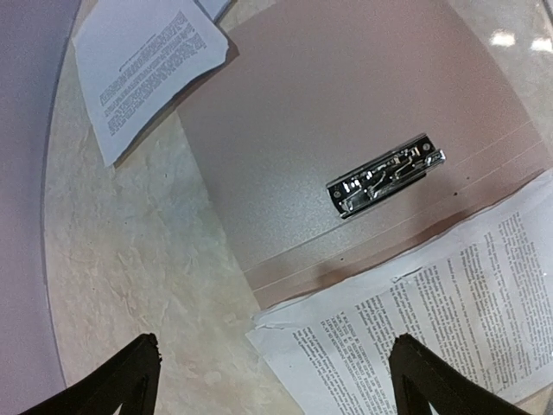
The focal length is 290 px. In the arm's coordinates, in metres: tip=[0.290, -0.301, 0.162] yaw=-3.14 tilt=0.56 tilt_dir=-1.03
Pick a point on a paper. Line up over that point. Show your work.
Paper: pixel (471, 291)
Where the gripper would land: (332, 271)
Offset right in the image ≈ 0.122 m
Offset up in the image ≈ -0.017 m
Image right, in the arm's axes = (cos(yaw), sin(yaw)) = (cos(-3.14), sin(-3.14)) = (-1.000, -0.002)
Image up, in the arm's axes = (-sin(yaw), cos(yaw)) = (0.002, -1.000)
Move = offset right × image right + offset up × image up = 0.122 × (-1.000, -0.002) + (-0.017) × (0.002, -1.000) = (-0.122, 0.017) m
Target = tip + move = (0.290, -0.301) + (-0.122, 0.017) = (0.168, -0.284) m
Length of the move = √((-0.122)² + 0.017²) = 0.123 m
Lined up before the move (within 0.02 m)? 0.123 ≥ 0.02, so no
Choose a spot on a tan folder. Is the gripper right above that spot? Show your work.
Tan folder: pixel (333, 82)
Where the gripper would land: (332, 271)
Offset right in the image ≈ 0.003 m
Offset up in the image ≈ 0.167 m
Image right, in the arm's axes = (cos(yaw), sin(yaw)) = (cos(-3.14), sin(-3.14)) = (-1.000, -0.002)
Image up, in the arm's axes = (-sin(yaw), cos(yaw)) = (0.002, -1.000)
Move = offset right × image right + offset up × image up = 0.003 × (-1.000, -0.002) + 0.167 × (0.002, -1.000) = (-0.003, -0.167) m
Target = tip + move = (0.290, -0.301) + (-0.003, -0.167) = (0.287, -0.468) m
Length of the move = √((-0.003)² + (-0.167)²) = 0.167 m
Lined up (within 0.02 m)? 0.167 ≥ 0.02, so no
